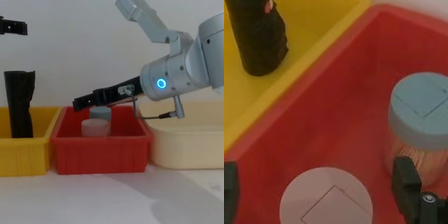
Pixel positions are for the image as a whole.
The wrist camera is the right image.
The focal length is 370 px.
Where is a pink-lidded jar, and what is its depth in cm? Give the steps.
Pixel: (326, 211)
Endpoints: (279, 207), (372, 206)
Span in the image = √((372 - 279)² + (207 - 206)²) = 93 px
Real span ≈ 5.3 cm
Distance = focal length × real span / span in the image = 370 × 5.3 / 93 = 21.1 cm
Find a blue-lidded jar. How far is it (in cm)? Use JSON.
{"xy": [427, 116], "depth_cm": 24.3}
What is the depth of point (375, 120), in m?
0.354
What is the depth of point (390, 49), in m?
0.374
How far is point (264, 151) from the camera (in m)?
0.285
